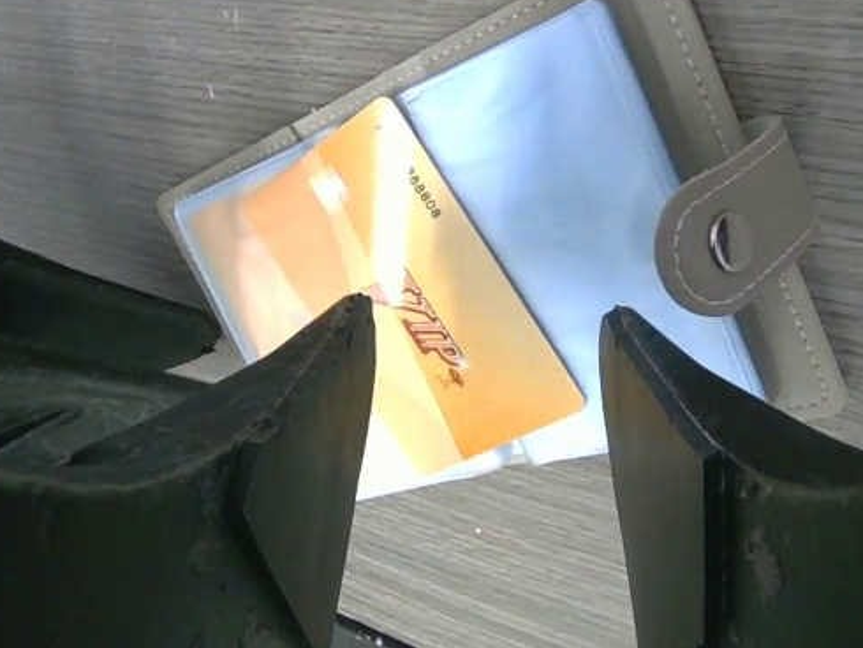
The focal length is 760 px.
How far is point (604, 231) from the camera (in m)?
0.163
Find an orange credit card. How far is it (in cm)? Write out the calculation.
Position in the image: (354, 228)
Edge pixels: (286, 171), (469, 456)
Size in the image = √((469 − 286)² + (456 − 171)²) = 339 px
Actual size ≈ 8.5 cm
Distance = focal length × actual size / size in the image = 760 × 8.5 / 339 = 19.1 cm
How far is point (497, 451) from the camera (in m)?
0.191
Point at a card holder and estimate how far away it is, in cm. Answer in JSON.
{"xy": [731, 236], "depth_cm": 12.9}
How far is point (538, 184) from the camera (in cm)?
16.5
